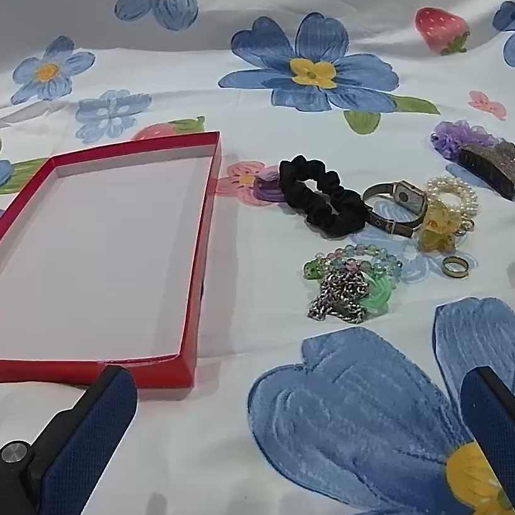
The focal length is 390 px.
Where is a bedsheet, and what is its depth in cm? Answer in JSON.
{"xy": [315, 501], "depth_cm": 15.0}
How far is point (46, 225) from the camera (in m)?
0.31
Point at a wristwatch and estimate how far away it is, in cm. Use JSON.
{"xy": [402, 192], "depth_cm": 35.3}
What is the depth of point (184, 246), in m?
0.29
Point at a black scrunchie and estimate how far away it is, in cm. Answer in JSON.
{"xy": [343, 218], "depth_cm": 31.7}
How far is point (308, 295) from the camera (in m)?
0.27
